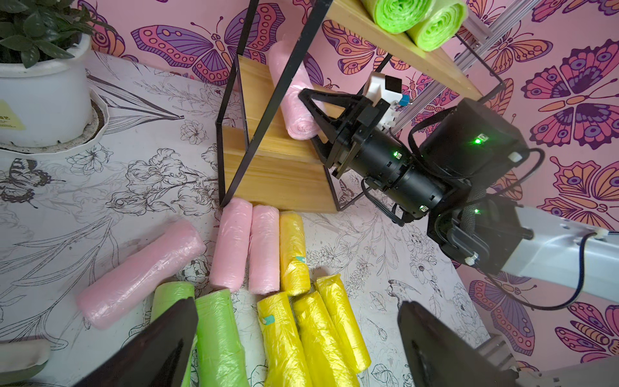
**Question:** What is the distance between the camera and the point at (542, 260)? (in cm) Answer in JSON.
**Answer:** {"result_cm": 20.0}

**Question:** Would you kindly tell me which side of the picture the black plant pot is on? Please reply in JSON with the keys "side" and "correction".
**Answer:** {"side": "left", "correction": "The plant pot is white, not black."}

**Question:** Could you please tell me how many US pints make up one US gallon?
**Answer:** Eight pints.

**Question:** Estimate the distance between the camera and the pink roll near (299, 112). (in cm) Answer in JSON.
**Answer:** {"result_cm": 28.1}

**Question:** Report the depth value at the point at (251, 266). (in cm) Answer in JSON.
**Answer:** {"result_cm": 35.6}

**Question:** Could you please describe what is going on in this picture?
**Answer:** A black robotic gripper on a white arm is holding a pink roll at a wooden shelf with a dark frame. More pink, yellow and green rolls lie on a floral-patterned surface, with two green ones on the upper shelf. A potted plant stands at the left, and the wall behind is pink with butterflies.

